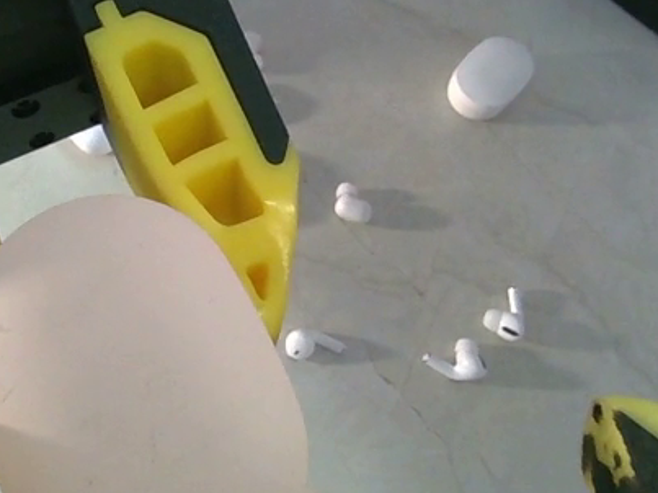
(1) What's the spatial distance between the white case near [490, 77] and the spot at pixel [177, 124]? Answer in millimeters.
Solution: That's roughly 337 mm.
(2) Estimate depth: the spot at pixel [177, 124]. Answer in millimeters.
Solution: It's roughly 106 mm from the lens.
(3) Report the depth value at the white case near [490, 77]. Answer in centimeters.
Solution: Maybe 40.6 cm.
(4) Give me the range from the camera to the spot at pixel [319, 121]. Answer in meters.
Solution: It's 0.407 m away.
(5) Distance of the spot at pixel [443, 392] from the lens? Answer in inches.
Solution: Looks like 14.4 in.
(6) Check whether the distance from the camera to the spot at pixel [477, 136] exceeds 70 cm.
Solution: no
